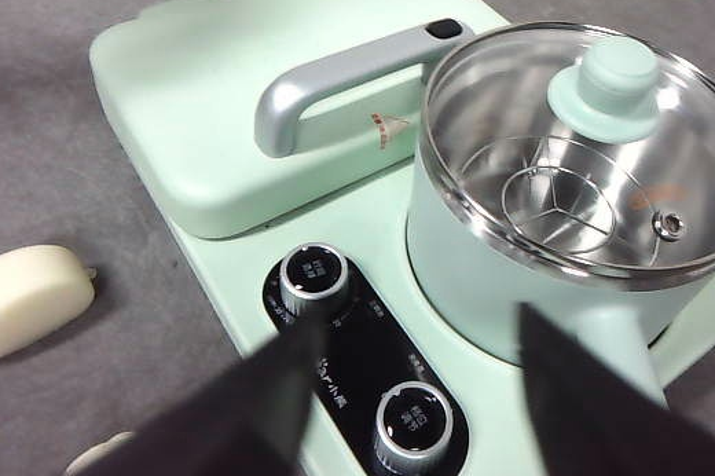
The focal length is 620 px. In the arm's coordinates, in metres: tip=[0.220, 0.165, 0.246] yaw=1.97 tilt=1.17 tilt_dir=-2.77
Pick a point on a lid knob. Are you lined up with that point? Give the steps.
Lid knob: pixel (601, 96)
Going straight down, the gripper lands: below the image
Gap right in the image ≈ 0.076 m
Gap up in the image ≈ 0.136 m
Image right, in the arm's axes = (cos(yaw), sin(yaw)) = (cos(1.97), sin(1.97)) = (-0.389, 0.921)
Image up, in the arm's axes = (-sin(yaw), cos(yaw)) = (-0.921, -0.389)
Move = gap right × image right + gap up × image up = 0.076 × (-0.389, 0.921) + 0.136 × (-0.921, -0.389) = (-0.155, 0.017) m
Goal = tip + move = (0.220, 0.165) + (-0.155, 0.017) = (0.065, 0.182) m
Length of the move = √((-0.155)² + 0.017²) = 0.156 m
Lined up (within 0.02 m)? 0.156 ≥ 0.02, so no
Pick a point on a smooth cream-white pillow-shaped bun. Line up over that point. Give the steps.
Smooth cream-white pillow-shaped bun: pixel (26, 292)
Going straight down, the gripper lands: below the image
Gap right in the image ≈ -0.184 m
Gap up in the image ≈ 0.116 m
Image right, in the arm's axes = (cos(yaw), sin(yaw)) = (cos(1.97), sin(1.97)) = (-0.389, 0.921)
Image up, in the arm's axes = (-sin(yaw), cos(yaw)) = (-0.921, -0.389)
Move = gap right × image right + gap up × image up = -0.184 × (-0.389, 0.921) + 0.116 × (-0.921, -0.389) = (-0.035, -0.215) m
Goal = tip + move = (0.220, 0.165) + (-0.035, -0.215) = (0.185, -0.050) m
Length of the move = √((-0.035)² + (-0.215)²) = 0.218 m
Lined up before moving (within 0.02 m)? 0.218 ≥ 0.02, so no
